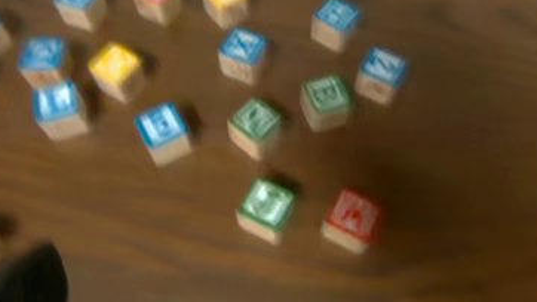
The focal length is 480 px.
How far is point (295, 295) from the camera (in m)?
0.329
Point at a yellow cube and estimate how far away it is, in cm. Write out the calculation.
Location: (114, 65)
Endpoints: (99, 51), (139, 91)
Apparent span = sqrt((139 - 99)**2 + (91 - 51)**2) = 57 px
True span ~ 4.5 cm
Depth = focal length * true span / apparent span = 480 * 4.5 / 57 = 37.9 cm
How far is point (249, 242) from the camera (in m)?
0.347
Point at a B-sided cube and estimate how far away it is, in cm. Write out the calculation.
Location: (263, 213)
Endpoints: (254, 234), (278, 185)
Apparent span = sqrt((278 - 254)**2 + (234 - 185)**2) = 55 px
True span ~ 3.9 cm
Depth = focal length * true span / apparent span = 480 * 3.9 / 55 = 34.0 cm
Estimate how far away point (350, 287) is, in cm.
33.3
